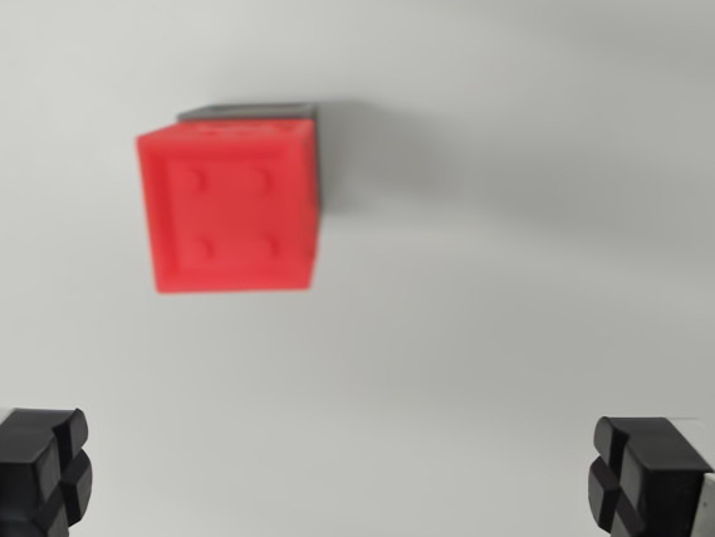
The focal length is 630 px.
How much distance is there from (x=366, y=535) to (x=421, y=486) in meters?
0.05

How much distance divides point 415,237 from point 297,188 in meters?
0.12

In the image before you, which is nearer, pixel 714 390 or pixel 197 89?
pixel 197 89

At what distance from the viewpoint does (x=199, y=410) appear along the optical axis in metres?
0.35

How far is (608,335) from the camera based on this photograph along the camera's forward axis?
33.7 centimetres

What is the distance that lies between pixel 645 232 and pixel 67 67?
0.959 ft

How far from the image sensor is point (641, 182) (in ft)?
1.03

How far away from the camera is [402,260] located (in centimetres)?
32.7

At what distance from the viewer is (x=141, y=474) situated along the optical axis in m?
0.36

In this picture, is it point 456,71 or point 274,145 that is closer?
point 274,145

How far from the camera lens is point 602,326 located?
0.34m

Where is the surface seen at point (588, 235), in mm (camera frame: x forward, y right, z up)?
(322, 116, 16)

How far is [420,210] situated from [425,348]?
0.07 m

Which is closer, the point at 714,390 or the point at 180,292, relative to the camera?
the point at 180,292

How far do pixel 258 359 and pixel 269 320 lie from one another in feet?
0.08

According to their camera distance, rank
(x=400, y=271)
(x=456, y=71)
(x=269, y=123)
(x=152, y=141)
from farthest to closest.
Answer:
(x=400, y=271) → (x=456, y=71) → (x=269, y=123) → (x=152, y=141)

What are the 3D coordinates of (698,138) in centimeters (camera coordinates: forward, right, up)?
(30.8, 16.3, 6.2)

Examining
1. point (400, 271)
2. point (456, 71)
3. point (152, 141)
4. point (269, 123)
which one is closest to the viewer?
point (152, 141)

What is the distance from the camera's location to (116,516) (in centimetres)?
37.1

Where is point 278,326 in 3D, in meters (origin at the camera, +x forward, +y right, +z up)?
(0.337, -0.042, -0.031)

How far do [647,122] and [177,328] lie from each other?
0.26m

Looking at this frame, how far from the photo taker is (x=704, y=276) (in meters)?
0.33

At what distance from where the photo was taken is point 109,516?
0.37 metres
